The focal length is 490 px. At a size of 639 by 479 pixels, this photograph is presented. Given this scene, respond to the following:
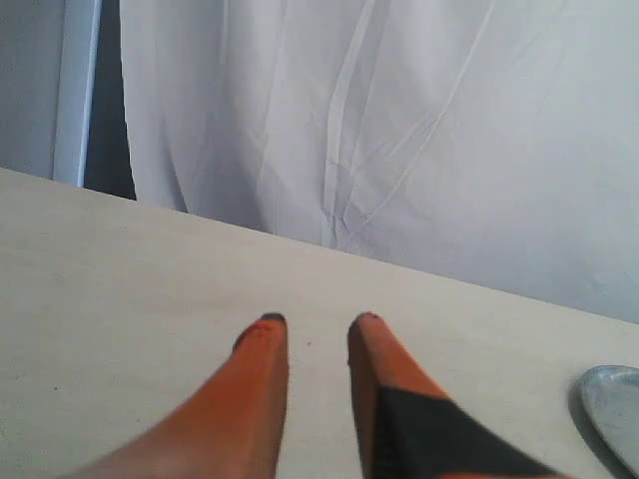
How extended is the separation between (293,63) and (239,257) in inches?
12.56

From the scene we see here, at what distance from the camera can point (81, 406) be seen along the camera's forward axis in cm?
33.1

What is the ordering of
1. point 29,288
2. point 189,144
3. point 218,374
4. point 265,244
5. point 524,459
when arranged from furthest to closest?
point 189,144 > point 265,244 > point 29,288 > point 218,374 > point 524,459

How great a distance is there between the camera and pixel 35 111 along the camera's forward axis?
97.3 cm

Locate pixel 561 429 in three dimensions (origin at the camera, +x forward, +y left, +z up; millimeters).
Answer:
(447, -219, -192)

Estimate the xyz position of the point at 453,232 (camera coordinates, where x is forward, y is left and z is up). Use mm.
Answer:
(807, -222, -25)

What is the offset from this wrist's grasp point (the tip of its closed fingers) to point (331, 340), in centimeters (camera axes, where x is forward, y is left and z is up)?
(35.6, -1.2, -8.8)

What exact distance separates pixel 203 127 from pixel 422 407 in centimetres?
74.3

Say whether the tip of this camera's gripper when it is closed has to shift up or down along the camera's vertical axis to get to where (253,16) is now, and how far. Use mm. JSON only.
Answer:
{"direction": "up", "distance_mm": 313}

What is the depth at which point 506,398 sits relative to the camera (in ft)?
1.538

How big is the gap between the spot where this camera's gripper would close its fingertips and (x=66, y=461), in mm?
256

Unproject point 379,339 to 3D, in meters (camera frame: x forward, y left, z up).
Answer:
(0.101, -0.013, -0.025)

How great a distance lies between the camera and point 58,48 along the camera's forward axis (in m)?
0.953

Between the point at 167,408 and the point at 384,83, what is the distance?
551 millimetres

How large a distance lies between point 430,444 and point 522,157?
29.85 inches

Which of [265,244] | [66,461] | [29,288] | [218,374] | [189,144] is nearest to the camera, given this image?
[218,374]

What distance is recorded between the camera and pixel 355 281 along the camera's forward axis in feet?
1.980

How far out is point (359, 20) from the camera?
69.8 centimetres

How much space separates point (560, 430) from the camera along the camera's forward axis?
44.5 centimetres

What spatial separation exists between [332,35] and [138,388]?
543mm

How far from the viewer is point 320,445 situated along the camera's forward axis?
355 millimetres

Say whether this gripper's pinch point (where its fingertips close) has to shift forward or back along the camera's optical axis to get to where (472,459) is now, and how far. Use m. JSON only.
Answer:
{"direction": "back", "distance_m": 0.056}

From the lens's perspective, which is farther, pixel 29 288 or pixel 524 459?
pixel 29 288

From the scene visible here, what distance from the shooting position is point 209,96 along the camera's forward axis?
29.60 inches

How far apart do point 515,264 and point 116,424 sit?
67.6cm

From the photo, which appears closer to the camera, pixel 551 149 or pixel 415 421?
pixel 415 421

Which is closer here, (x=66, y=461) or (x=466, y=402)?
(x=66, y=461)
